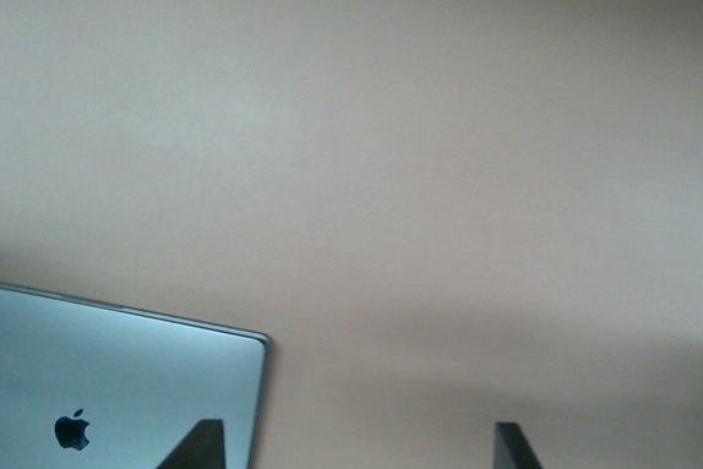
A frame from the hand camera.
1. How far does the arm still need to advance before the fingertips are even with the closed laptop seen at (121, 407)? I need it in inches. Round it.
Around 9 inches to go.
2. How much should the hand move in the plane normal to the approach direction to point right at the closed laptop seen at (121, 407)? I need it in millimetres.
The gripper should go 218 millimetres left and 90 millimetres down.
